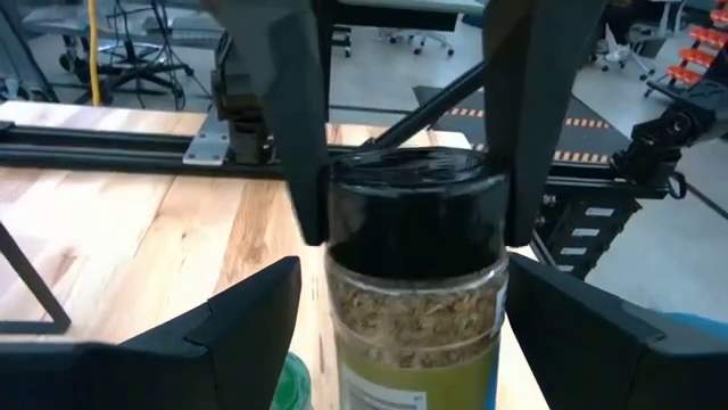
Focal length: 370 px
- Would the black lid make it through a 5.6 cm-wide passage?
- yes
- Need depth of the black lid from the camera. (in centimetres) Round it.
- roughly 7 cm
